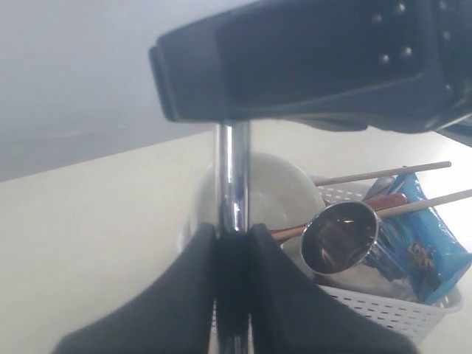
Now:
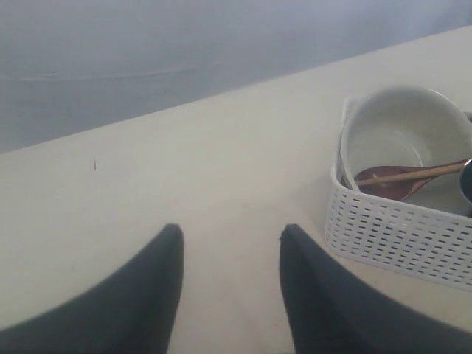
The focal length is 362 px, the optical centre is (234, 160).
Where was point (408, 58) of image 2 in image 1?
[290, 124]
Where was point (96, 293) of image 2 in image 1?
on the gripper
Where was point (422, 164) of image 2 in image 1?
[281, 226]
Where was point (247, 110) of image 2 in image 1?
[128, 174]
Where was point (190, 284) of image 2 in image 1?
out of view
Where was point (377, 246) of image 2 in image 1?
hidden
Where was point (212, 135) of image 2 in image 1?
[83, 202]
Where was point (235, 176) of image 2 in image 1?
[100, 247]
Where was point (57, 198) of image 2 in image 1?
out of view
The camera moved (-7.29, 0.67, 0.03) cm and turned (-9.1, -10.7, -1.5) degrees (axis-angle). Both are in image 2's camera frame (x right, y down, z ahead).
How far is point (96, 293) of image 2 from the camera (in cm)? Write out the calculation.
Same point in image 1: it moves with the camera, so can't triangulate
Estimated depth: about 7.3 cm
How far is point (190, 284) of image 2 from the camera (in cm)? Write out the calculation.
Same point in image 1: out of view, so can't triangulate
Estimated depth: about 32.7 cm
